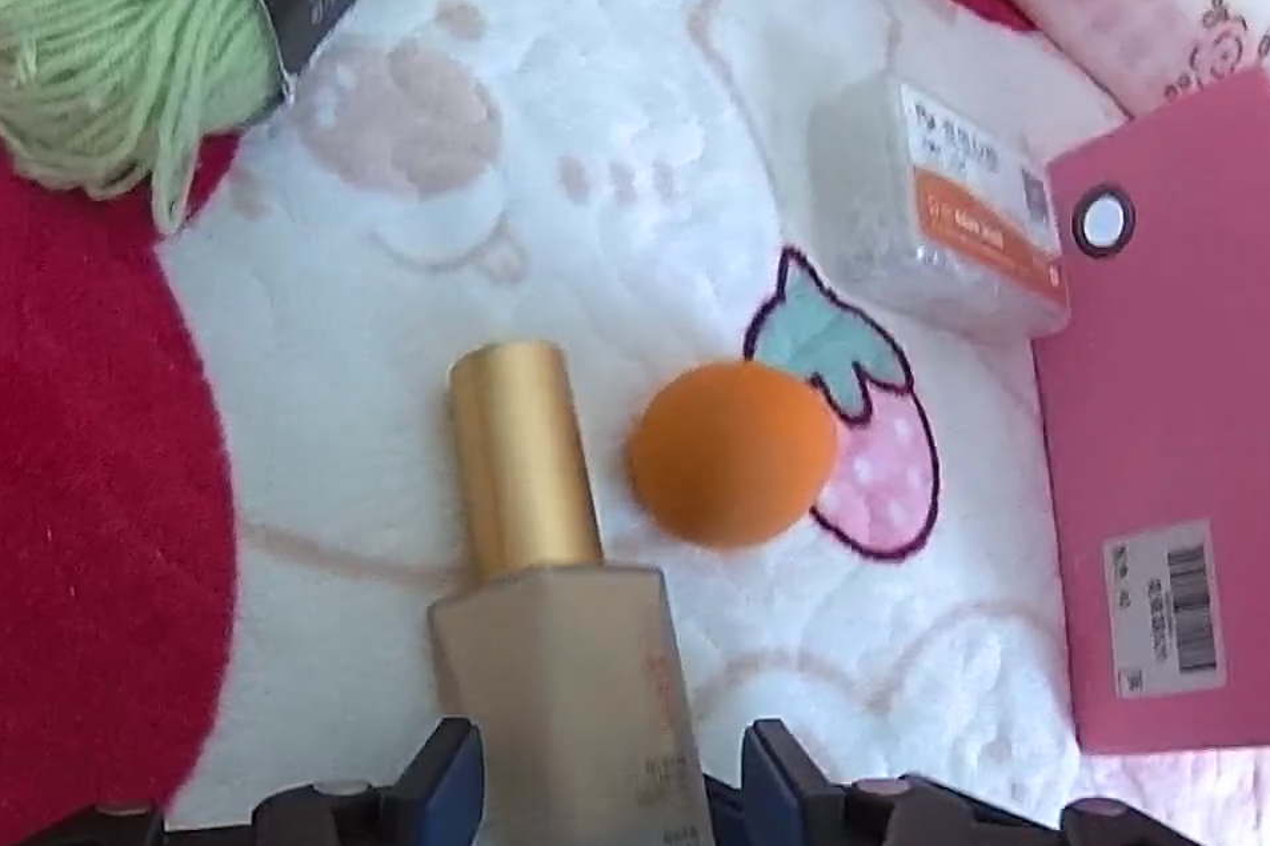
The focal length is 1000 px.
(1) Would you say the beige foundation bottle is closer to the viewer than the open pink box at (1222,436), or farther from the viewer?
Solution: Closer
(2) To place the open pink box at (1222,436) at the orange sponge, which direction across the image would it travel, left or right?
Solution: Left
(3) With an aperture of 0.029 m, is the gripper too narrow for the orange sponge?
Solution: Yes
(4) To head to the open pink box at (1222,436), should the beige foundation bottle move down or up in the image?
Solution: Up
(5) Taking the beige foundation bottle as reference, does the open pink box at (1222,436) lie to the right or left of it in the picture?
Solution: Right
